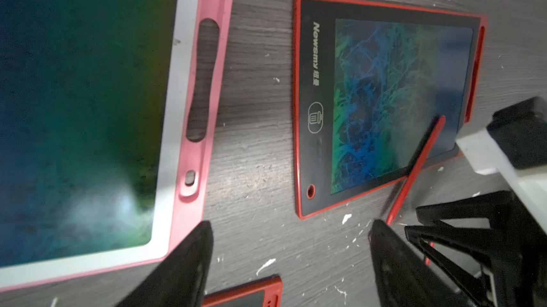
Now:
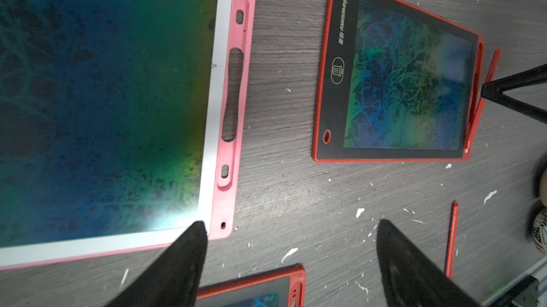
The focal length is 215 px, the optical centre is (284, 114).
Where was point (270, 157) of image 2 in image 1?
[249, 161]
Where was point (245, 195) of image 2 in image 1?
[216, 205]
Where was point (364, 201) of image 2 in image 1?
[352, 207]
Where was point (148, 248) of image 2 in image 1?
[85, 275]
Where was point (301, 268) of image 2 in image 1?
[278, 279]
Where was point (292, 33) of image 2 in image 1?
[286, 6]
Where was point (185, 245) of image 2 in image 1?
on the gripper
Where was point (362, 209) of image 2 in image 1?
[350, 215]
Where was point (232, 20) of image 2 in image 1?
out of view
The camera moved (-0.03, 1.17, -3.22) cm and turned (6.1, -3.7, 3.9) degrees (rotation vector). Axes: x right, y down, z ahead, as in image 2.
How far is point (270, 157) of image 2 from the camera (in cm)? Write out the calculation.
In image 1: (249, 161)
Lens distortion: small
Corrected for the turn = (249, 161) rotated by (-6.1, 3.7, -3.9) degrees = (266, 187)
Disparity in y = 187 - 157 = 30 px
Pixels from centre = 187 - 114 = 73 px
Depth = (focal length × move down - pixels from centre × move ahead) / disparity = (215 × 1.17 - 73 × (-3.22)) / 30 = (251.55 - (-235.06)) / 30 = 486.61 / 30 = 16.2 cm
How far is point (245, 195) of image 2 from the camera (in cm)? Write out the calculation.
In image 1: (216, 205)
Lens distortion: small
Corrected for the turn = (216, 205) rotated by (-6.1, 3.7, -3.9) degrees = (235, 236)
Disparity in y = 236 - 195 = 41 px
Pixels from centre = 236 - 114 = 122 px
Depth = (focal length × move down - pixels from centre × move ahead) / disparity = (215 × 1.17 - 122 × (-3.22)) / 41 = (251.55 - (-392.84)) / 41 = 644.39 / 41 = 15.7 cm
